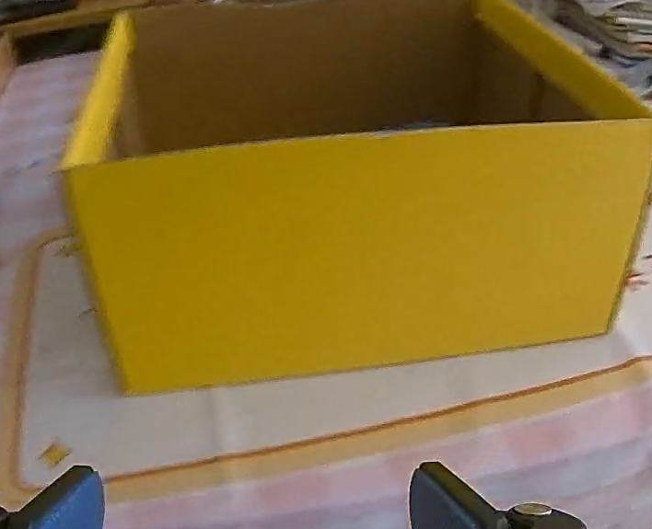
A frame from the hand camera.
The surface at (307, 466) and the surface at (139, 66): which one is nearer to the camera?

The surface at (307, 466).

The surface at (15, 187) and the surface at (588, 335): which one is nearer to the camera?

The surface at (588, 335).

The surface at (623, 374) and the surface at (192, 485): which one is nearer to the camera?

The surface at (192, 485).

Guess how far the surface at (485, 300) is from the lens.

29 cm.

